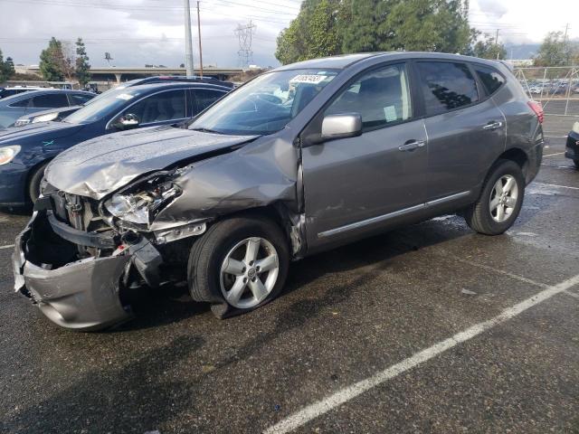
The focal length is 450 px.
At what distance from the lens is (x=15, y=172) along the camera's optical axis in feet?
17.7

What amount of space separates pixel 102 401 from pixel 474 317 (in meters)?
2.46

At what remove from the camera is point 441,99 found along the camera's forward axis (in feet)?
13.6

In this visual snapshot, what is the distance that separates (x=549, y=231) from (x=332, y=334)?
348 cm

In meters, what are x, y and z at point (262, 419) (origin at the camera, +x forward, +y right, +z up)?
(2.23, -0.13, -1.01)

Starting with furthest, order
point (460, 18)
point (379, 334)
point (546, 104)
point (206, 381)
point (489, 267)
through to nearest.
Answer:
point (460, 18) → point (546, 104) → point (489, 267) → point (379, 334) → point (206, 381)

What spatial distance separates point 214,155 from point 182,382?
4.73ft

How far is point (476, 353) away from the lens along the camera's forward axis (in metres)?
2.76

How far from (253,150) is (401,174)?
136cm

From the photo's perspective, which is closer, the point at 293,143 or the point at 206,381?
the point at 206,381

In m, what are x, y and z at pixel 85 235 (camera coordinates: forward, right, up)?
(2.86, -1.30, -0.12)

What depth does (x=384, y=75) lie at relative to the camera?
151 inches

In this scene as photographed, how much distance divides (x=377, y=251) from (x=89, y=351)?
2.79 m

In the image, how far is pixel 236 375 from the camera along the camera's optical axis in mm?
2574

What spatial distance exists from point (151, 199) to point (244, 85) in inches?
84.2

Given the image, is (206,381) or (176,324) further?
(176,324)

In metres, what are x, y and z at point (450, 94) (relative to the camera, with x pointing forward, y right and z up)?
(4.23, 1.52, 1.16)

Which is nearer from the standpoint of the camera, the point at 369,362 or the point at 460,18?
the point at 369,362

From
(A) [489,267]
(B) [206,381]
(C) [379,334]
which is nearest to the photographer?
(B) [206,381]

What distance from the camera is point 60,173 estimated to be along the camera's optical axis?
3.16 metres

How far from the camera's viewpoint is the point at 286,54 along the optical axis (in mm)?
60125

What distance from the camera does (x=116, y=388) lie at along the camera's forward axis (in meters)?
2.49

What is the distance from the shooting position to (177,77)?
336 inches
